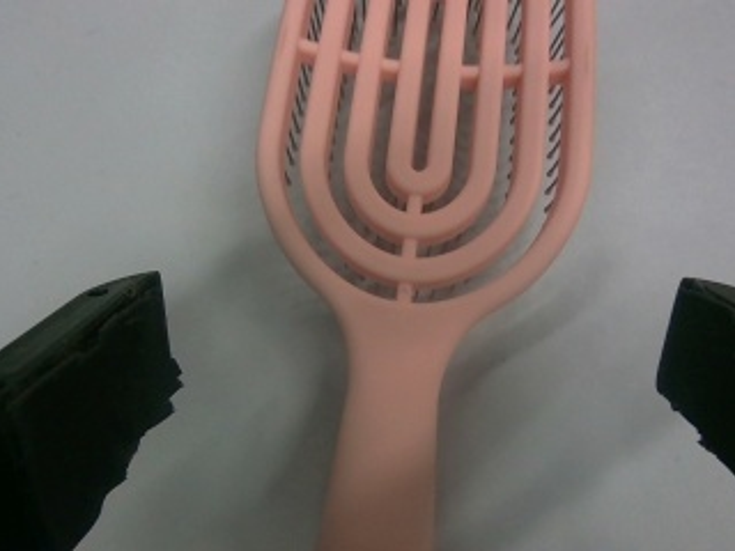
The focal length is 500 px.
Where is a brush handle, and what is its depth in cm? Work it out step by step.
Position in the image: (380, 510)
Opposite edges: (340, 436), (434, 446)
Size in the image = √((434 - 340)² + (446 - 436)²) = 95 px
Real size ≈ 2.0 cm
Depth = focal length × real size / size in the image = 500 × 2.0 / 95 = 10.5 cm
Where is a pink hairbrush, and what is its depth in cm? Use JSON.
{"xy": [437, 193], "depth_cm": 11.3}
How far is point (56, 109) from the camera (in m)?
0.162
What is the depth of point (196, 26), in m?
0.166
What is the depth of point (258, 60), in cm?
16.0
